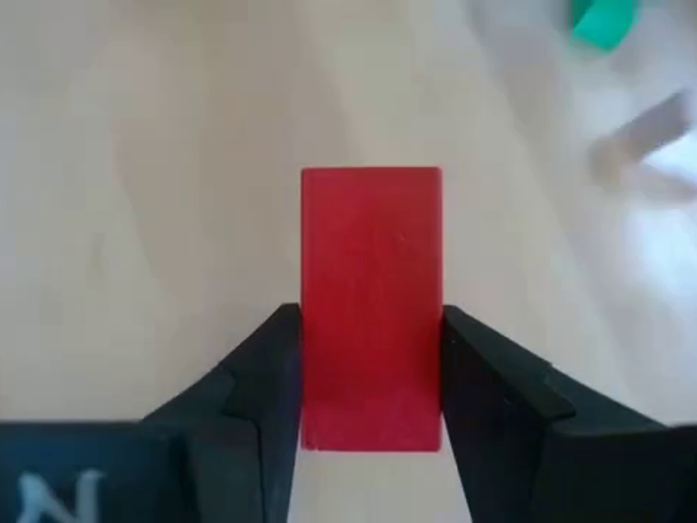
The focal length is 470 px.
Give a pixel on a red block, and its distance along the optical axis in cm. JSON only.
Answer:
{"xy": [371, 305], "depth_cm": 9.9}

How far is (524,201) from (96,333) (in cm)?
19.1

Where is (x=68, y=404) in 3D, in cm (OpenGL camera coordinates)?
(-8.1, -4.1, -13.0)

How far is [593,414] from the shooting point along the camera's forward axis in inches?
2.53

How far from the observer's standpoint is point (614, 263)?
24.0 cm

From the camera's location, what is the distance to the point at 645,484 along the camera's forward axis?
44 millimetres

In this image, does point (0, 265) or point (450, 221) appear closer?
point (0, 265)

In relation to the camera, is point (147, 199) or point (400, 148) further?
point (400, 148)

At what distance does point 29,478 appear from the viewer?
0.111 ft

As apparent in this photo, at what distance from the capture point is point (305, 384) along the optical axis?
0.10 metres

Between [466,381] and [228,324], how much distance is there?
0.313 ft

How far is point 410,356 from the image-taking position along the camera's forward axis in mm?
98

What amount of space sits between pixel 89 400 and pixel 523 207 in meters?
0.20

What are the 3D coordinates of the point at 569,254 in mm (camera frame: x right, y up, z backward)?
(105, 3, -229)

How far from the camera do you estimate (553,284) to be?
0.720 ft

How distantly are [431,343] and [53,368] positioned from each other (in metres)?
0.11

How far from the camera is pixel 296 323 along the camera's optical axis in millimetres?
99
